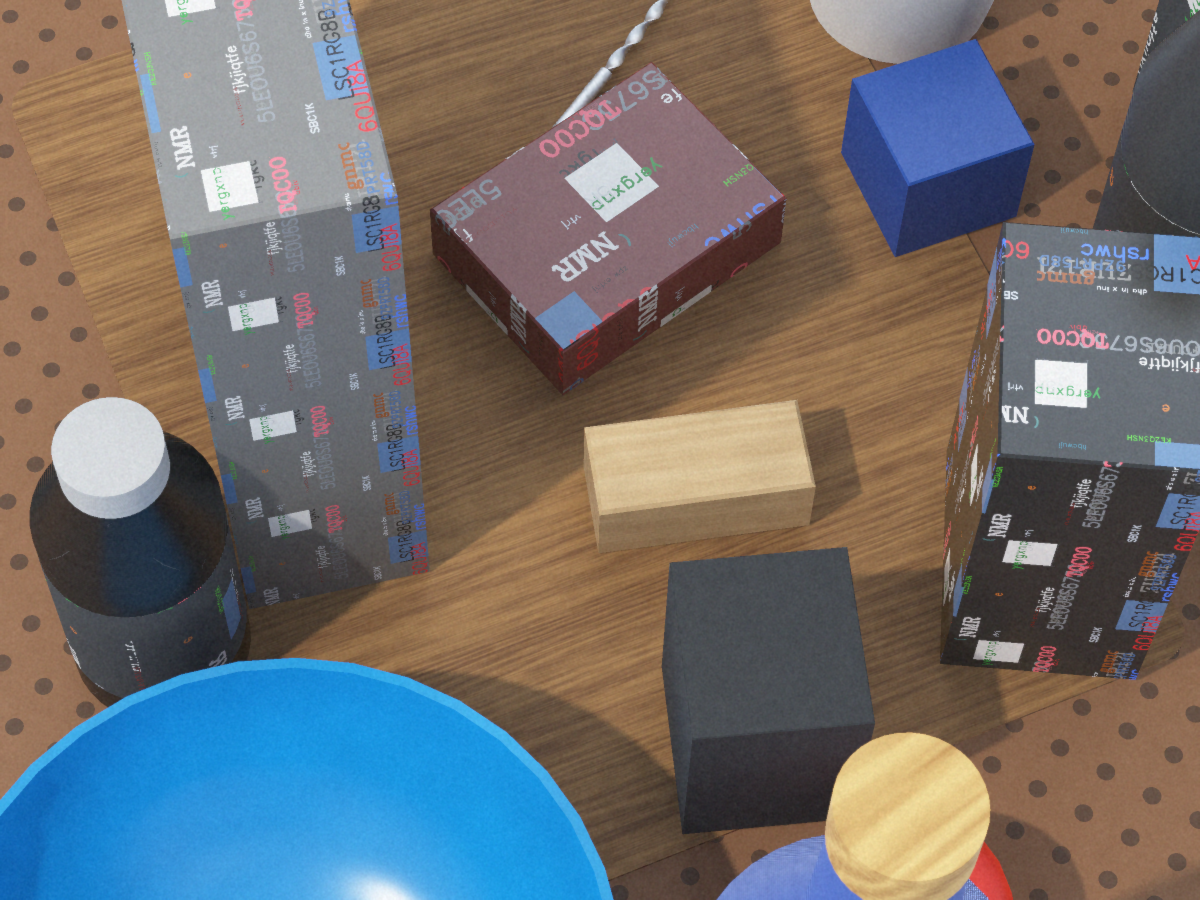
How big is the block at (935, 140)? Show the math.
Actual size ≈ 6.0 cm
Edges: (908, 61), (966, 232)
Size in the image = √((966 - 908)² + (232 - 61)²) = 181 px
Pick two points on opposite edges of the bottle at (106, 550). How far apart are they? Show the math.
Actual size ≈ 5.2 cm
Edges: (43, 572), (225, 511)
Size in the image = √((225 - 43)² + (572 - 511)²) = 192 px
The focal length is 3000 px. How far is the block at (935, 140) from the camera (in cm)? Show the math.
Distance = focal length × actual size / size in the image = 3000 × 6.0 / 181 = 99.4 cm
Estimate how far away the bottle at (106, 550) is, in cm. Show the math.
Distance = focal length × actual size / size in the image = 3000 × 5.2 / 192 = 81.2 cm
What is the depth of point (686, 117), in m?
0.967
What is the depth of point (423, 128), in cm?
99.8
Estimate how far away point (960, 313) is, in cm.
96.7
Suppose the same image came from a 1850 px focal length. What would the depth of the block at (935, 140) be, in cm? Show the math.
Distance = focal length × actual size / size in the image = 1850 × 6.0 / 181 = 61.3 cm
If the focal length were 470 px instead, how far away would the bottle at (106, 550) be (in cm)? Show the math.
Distance = focal length × actual size / size in the image = 470 × 5.2 / 192 = 12.7 cm
